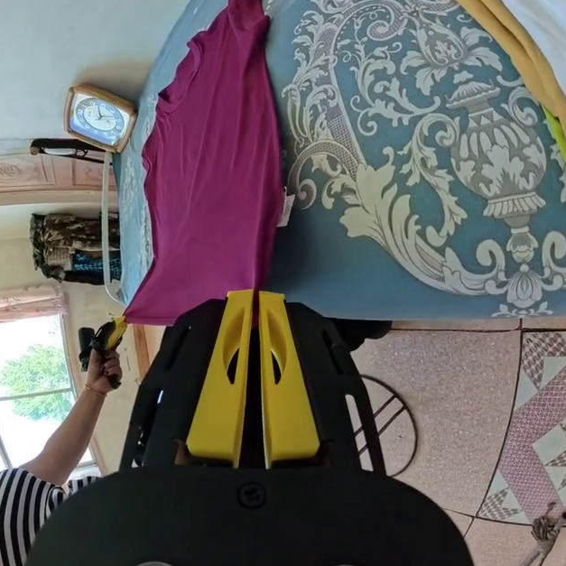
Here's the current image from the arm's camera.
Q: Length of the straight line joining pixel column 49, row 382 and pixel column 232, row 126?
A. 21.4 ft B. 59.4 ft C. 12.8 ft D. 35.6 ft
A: C.
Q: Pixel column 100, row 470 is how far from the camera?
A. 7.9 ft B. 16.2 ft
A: A.
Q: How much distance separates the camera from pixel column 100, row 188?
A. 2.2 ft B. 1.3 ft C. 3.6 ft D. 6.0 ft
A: D.
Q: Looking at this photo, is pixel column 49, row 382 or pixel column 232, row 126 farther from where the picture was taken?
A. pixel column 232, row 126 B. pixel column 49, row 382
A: B.
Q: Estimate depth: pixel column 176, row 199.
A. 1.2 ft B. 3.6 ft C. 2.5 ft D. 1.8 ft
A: D.
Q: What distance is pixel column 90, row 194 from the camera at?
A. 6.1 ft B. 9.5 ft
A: A.
